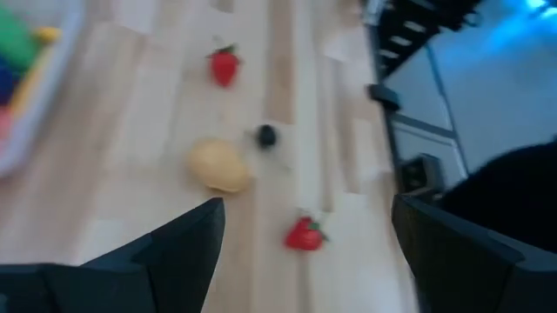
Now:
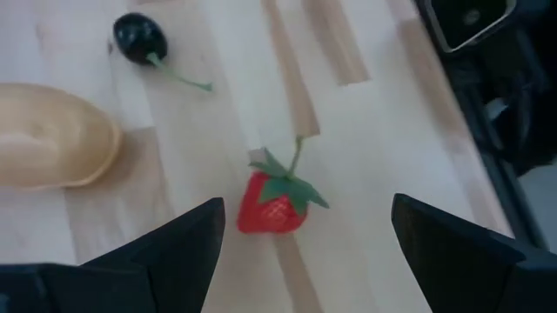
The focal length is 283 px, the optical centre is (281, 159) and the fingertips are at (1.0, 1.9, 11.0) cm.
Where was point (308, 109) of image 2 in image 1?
[329, 198]
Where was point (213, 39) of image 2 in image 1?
[297, 148]
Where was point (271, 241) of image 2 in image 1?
[296, 256]
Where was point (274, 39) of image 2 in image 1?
[322, 159]
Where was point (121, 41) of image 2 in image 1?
[262, 136]
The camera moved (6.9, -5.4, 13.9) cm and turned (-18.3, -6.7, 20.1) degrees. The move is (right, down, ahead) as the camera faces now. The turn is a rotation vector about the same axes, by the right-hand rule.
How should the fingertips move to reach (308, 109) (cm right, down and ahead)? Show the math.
Match in image 1: (329, 198)
Lens distortion: small
With the camera's turn undone = (329, 198) rotated by (18.3, 6.7, -20.1) degrees = (359, 82)
Shift in x = 359 − 308 = 51 px
Pixels from centre = 359 − 281 = 78 px
Depth = (focal length × move right − pixels from centre × move ahead) ÷ shift = (283 × 6.9 − 78 × 13.9) ÷ 51 = (1952.7 − 1084.2) ÷ 51 = 868.5 ÷ 51 = 17.0 cm
Right of the camera = (x − centre x) × depth ÷ focal length = (308 − 281) × 17.0 ÷ 283 = 1.6 cm
Down from the camera = (y − centre y) × depth ÷ focal length = (109 − 159) × 17.0 ÷ 283 = -3.0 cm
Offset = (right, down, depth) − fingertips = (1.6, -3.0, 17.0) − (1.0, 1.9, 11.0) = (0.6, -4.9, 6.0) cm
If I closed now, would that point be between the fingertips? no
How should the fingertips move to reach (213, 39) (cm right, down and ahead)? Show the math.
Match in image 1: (297, 148)
Lens distortion: small
With the camera's turn undone = (297, 148) rotated by (18.3, 6.7, -20.1) degrees = (311, 43)
Shift in x = 311 − 213 = 98 px
Pixels from centre = 311 − 281 = 30 px
Depth = (focal length × move right − pixels from centre × move ahead) ÷ shift = (283 × 6.9 − 30 × 13.9) ÷ 98 = (1952.7 − 417) ÷ 98 = 1535.7 ÷ 98 = 15.7 cm
Right of the camera = (x − centre x) × depth ÷ focal length = (213 − 281) × 15.7 ÷ 283 = -3.8 cm
Down from the camera = (y − centre y) × depth ÷ focal length = (39 − 159) × 15.7 ÷ 283 = -6.7 cm
Offset = (right, down, depth) − fingertips = (-3.8, -6.7, 15.7) − (1.0, 1.9, 11.0) = (-4.8, -8.6, 4.7) cm
If I closed now, would that point be between the fingertips? no
